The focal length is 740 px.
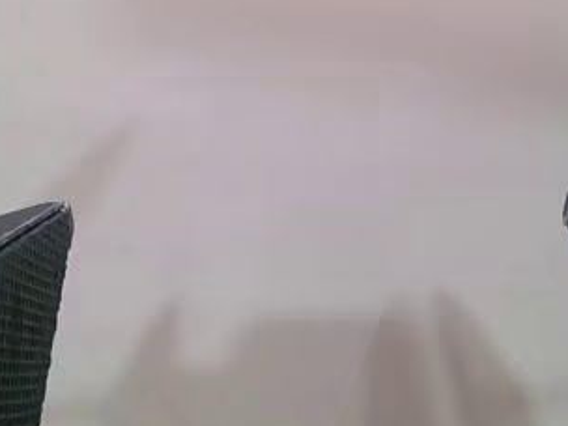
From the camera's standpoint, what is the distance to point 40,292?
91mm

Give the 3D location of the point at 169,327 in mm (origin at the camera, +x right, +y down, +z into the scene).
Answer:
(-32, 31, 203)

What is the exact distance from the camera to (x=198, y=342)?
0.652 feet

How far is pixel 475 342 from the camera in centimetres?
19.1

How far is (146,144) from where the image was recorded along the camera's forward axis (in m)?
0.269

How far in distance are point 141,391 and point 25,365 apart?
10.8 cm

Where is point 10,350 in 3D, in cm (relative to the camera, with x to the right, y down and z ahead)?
(-3.0, 1.5, 8.0)

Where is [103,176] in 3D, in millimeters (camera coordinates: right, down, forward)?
(-64, -13, 258)

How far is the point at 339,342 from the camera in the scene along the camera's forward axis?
195mm

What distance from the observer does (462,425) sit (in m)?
0.176

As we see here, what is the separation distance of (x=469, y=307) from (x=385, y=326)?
0.075 feet

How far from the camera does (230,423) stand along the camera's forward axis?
0.182 metres

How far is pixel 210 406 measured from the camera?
7.30 inches

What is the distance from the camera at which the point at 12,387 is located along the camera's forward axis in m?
0.081
